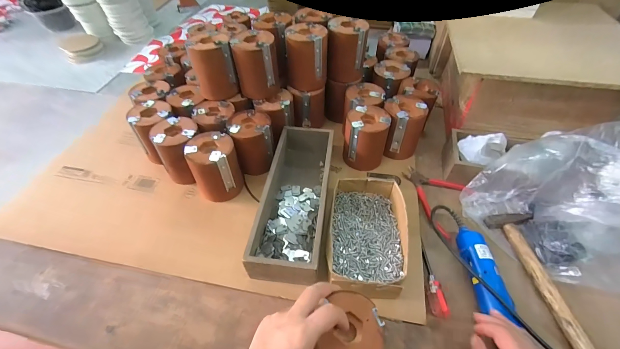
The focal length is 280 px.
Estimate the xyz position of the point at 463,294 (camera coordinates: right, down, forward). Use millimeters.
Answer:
(221, 172, 407)

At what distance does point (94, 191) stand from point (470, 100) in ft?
2.34

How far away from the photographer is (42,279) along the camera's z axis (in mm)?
429

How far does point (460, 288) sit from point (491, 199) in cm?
18.4

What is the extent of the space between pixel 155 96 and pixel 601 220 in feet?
2.50

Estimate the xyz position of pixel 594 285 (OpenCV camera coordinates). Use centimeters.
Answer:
(39.3, 15.4, 39.2)

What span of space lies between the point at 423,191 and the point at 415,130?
11.5 centimetres

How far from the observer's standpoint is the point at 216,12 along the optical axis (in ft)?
3.39

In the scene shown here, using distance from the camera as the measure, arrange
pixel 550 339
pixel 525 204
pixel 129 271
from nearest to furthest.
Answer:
pixel 550 339 → pixel 129 271 → pixel 525 204

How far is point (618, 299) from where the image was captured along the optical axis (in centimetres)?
41.3

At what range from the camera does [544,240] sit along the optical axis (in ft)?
1.39

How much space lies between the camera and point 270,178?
1.535 feet

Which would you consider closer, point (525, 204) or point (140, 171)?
point (525, 204)

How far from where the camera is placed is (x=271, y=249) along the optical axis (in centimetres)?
42.3

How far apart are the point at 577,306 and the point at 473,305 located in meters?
0.17

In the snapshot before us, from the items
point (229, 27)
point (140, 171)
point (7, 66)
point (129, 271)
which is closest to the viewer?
point (129, 271)

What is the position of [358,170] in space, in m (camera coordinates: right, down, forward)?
(0.095, -0.008, 0.555)

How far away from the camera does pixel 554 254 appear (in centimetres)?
41.3

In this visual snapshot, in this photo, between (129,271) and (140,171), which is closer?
(129,271)

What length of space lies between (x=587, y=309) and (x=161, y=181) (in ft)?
2.38

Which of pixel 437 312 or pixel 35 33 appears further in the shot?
pixel 35 33

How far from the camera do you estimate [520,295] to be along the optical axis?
16.49 inches

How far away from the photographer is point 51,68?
0.96 metres
